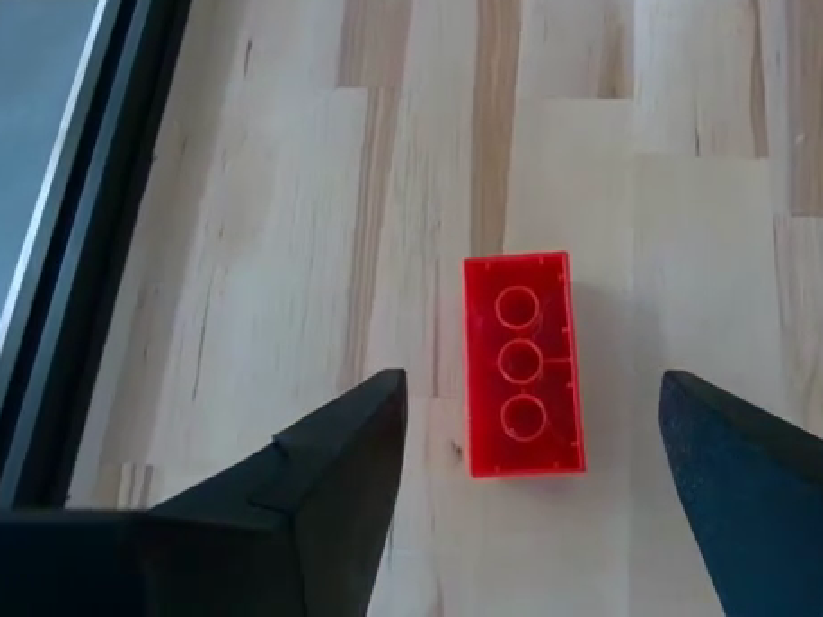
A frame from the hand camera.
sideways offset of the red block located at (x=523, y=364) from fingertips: left by 1 mm
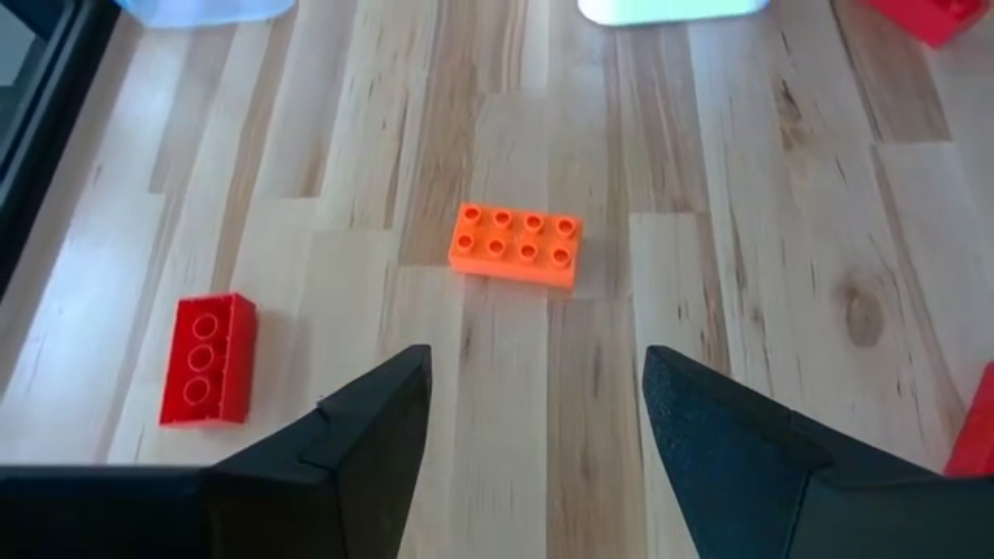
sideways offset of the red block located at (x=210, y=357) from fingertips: left by 157 mm
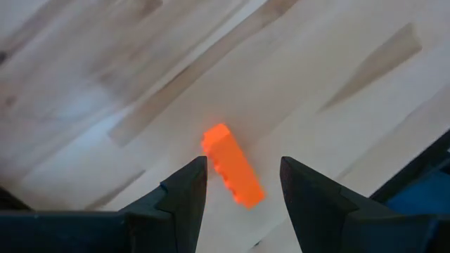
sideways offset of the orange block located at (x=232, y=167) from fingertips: left by 6 mm
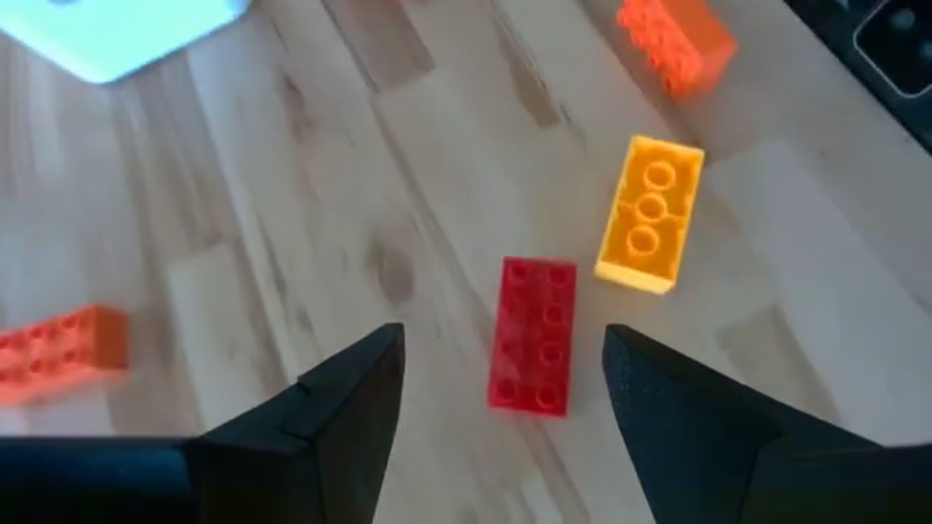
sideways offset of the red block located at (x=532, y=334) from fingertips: right by 15 mm
